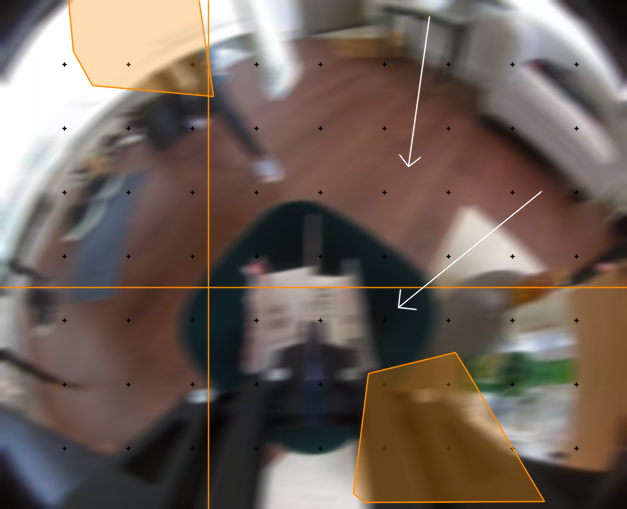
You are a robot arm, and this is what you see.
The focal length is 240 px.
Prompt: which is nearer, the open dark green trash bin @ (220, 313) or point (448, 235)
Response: the open dark green trash bin @ (220, 313)

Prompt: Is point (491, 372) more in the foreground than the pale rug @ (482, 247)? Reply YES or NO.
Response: YES

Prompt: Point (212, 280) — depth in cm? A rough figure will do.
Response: ~25 cm

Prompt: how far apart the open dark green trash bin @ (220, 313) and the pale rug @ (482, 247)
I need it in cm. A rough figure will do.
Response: ~62 cm

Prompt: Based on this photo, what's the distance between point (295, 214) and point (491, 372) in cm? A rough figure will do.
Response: ~33 cm

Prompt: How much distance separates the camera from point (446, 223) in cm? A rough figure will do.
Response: ~56 cm

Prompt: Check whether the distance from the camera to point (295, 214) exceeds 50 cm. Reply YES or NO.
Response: NO

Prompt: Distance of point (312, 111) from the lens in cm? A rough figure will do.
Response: ~78 cm

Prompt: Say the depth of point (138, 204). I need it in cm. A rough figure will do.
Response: ~70 cm

